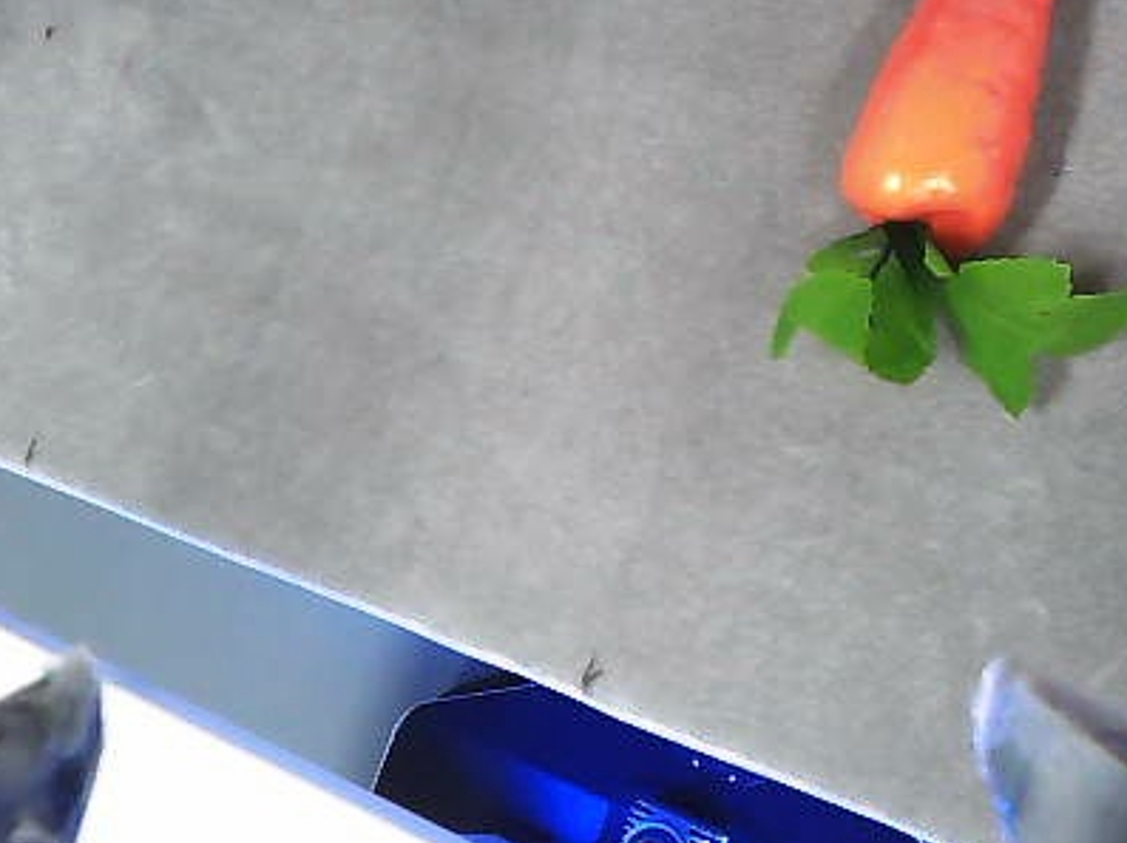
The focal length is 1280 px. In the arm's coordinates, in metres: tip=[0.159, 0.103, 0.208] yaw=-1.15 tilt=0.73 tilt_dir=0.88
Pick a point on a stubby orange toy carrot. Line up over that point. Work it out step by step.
Stubby orange toy carrot: pixel (935, 157)
Spot straight below the gripper: (844, 761)
Offset right in the image ≈ 0.034 m
Offset up in the image ≈ 0.136 m
Image right, in the arm's axes = (cos(yaw), sin(yaw)) = (cos(-1.15), sin(-1.15)) = (0.408, -0.913)
Image up, in the arm's axes = (-sin(yaw), cos(yaw)) = (0.913, 0.408)
Move = offset right × image right + offset up × image up = 0.034 × (0.408, -0.913) + 0.136 × (0.913, 0.408) = (0.138, 0.024) m
Target = tip + move = (0.159, 0.103) + (0.138, 0.024) = (0.297, 0.127) m
Length of the move = √(0.138² + 0.024²) = 0.140 m
Lined up already (within 0.02 m)? 0.140 ≥ 0.02, so no
